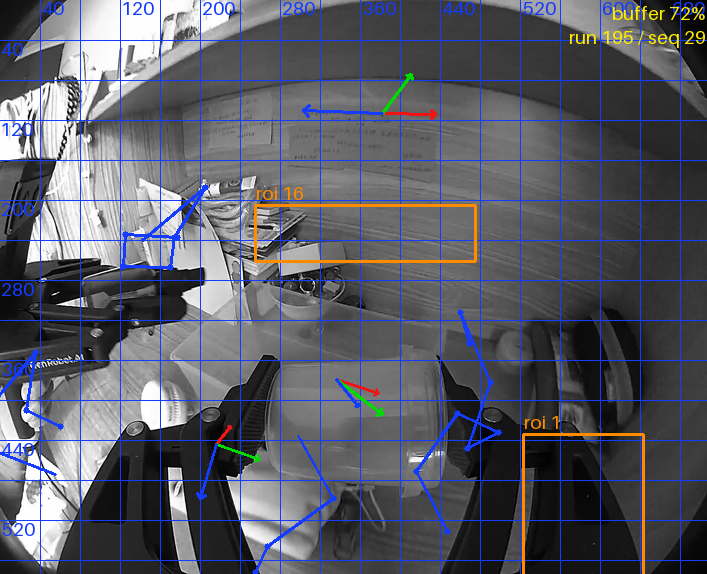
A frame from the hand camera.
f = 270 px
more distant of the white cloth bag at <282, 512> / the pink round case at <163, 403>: The pink round case
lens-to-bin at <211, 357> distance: 11.5 in
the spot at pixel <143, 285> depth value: 6.0 in
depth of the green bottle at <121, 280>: 5.5 in
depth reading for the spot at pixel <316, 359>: 13.4 in
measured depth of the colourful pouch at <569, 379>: 8.8 in
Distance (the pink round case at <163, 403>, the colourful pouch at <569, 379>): 17.0 in
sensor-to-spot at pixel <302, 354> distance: 13.5 in
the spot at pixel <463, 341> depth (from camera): 14.9 in
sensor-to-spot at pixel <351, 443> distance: 3.3 in
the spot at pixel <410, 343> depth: 12.2 in
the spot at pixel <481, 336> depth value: 15.0 in
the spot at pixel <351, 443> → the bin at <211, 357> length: 10.5 in
